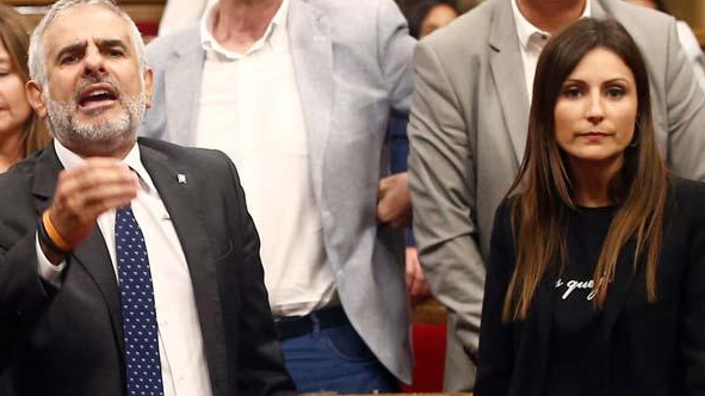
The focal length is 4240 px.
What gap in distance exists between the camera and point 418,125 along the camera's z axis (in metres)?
7.75

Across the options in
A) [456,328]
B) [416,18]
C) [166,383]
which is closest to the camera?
[166,383]

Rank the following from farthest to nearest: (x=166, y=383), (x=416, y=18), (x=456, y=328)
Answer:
1. (x=416, y=18)
2. (x=456, y=328)
3. (x=166, y=383)

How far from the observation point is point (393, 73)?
8.31 metres

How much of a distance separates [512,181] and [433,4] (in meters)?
4.78

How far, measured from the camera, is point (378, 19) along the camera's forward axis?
829cm

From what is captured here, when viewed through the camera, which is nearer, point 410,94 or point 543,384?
point 543,384

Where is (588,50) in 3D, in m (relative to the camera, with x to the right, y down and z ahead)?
(0.37, -0.23, 6.63)

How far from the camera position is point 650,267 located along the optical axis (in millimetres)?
6093

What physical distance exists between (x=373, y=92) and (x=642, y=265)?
2.09 metres

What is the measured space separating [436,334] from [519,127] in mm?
2135

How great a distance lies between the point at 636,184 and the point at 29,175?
91 centimetres

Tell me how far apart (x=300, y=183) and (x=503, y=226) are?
156 centimetres

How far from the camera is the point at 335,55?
8156 mm

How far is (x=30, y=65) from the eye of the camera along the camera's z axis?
6223mm

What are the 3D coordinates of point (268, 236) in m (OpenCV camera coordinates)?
(-0.16, 0.07, 7.89)

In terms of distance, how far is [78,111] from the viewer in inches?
238

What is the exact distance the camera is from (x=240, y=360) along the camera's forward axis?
6.10m

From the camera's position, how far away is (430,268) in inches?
293

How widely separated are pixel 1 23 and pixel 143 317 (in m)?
2.41

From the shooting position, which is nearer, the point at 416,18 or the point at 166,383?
the point at 166,383

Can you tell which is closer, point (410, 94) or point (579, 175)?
point (579, 175)

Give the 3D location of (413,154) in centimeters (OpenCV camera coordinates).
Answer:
(11, -8, 770)
